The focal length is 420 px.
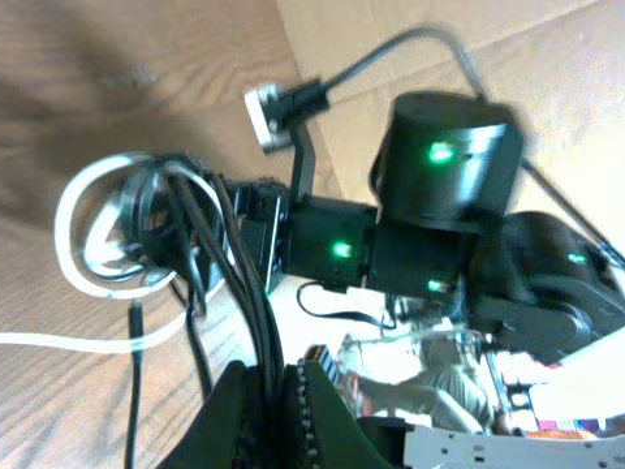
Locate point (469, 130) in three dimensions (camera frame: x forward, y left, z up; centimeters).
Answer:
(20.8, -7.4, 4.9)

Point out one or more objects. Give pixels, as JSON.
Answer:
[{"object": "black cable", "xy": [237, 289]}]

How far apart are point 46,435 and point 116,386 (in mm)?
64

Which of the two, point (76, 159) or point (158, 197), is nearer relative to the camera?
point (158, 197)

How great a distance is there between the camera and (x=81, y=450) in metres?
0.293

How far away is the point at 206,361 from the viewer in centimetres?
43.2

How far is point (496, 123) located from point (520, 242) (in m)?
0.078

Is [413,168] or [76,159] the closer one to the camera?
[413,168]

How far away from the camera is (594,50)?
709 mm

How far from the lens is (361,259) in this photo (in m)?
0.262

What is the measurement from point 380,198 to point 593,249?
0.141 metres

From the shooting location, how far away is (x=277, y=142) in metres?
0.270

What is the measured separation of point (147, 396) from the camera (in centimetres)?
35.7

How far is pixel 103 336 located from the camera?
1.083ft

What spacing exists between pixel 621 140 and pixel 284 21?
63.4cm

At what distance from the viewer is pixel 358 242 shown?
0.859ft

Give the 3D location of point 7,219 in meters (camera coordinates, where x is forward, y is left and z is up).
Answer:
(0.278, 0.215, 0.011)

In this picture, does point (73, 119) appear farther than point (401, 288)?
Yes
